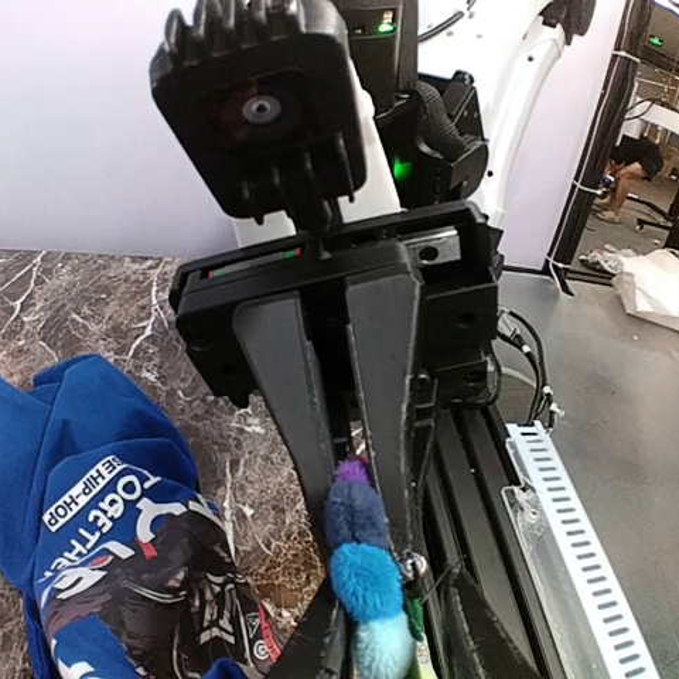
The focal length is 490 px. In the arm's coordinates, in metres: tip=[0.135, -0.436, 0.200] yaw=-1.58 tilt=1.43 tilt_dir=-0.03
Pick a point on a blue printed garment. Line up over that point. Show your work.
Blue printed garment: at (70, 473)
Where the gripper would land: (388, 593)
Offset right in the image ~ -0.160 m
Offset up in the image ~ 0.104 m
Image right, in the arm's axes = (cos(yaw), sin(yaw)) = (cos(-1.58), sin(-1.58)) = (-0.009, -1.000)
Image up, in the arm's axes = (-sin(yaw), cos(yaw)) = (1.000, -0.009)
Move = offset right * image right + offset up * image up = -0.160 * (-0.009, -1.000) + 0.104 * (1.000, -0.009) = (0.105, 0.159) m
New position = tip + move = (0.135, -0.436) + (0.105, 0.159) = (0.240, -0.277) m
Distance to move = sqrt(0.105**2 + 0.159**2) = 0.191 m
Already lined up (within 0.02 m)? 0.191 >= 0.02, so no
